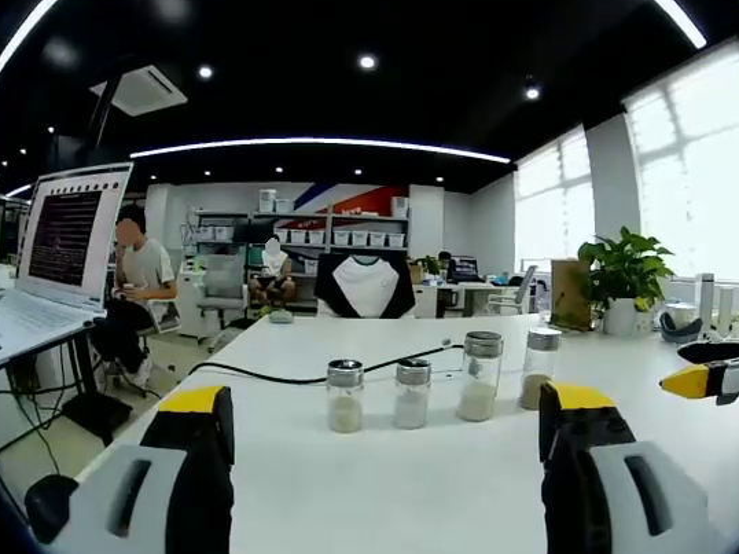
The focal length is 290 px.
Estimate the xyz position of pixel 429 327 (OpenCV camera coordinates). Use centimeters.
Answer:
(20.0, 17.3, 95.5)

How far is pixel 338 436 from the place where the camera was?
12.42 inches

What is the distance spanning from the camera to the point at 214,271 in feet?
9.566

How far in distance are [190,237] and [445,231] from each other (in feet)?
16.147

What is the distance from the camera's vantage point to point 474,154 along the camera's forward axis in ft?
11.482

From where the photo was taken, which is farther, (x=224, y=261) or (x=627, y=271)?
(x=224, y=261)

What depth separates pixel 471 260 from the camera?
325.2 cm

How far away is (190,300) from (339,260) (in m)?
2.290

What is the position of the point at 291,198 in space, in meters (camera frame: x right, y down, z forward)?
(-1.485, -1.464, 5.212)

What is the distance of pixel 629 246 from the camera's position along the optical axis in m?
0.677

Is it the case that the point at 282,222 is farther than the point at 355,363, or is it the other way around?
the point at 282,222

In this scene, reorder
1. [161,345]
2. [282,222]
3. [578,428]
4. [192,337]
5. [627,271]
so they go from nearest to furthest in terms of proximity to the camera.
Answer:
[578,428], [627,271], [161,345], [192,337], [282,222]

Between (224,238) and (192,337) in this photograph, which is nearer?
(192,337)

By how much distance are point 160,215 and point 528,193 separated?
251.14 inches

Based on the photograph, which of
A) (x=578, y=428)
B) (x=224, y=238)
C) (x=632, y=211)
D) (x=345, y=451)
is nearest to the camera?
(x=578, y=428)

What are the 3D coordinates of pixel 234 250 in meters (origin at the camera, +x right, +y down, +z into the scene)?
(-2.444, -0.443, 4.802)

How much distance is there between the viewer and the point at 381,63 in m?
2.198

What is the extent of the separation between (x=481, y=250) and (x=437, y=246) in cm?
82.6

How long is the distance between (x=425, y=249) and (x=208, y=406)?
5.086m

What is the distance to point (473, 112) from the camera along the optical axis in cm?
287.5

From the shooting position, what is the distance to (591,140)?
2.126 meters

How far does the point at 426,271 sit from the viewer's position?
3.210 metres

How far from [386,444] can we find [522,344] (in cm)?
57.9
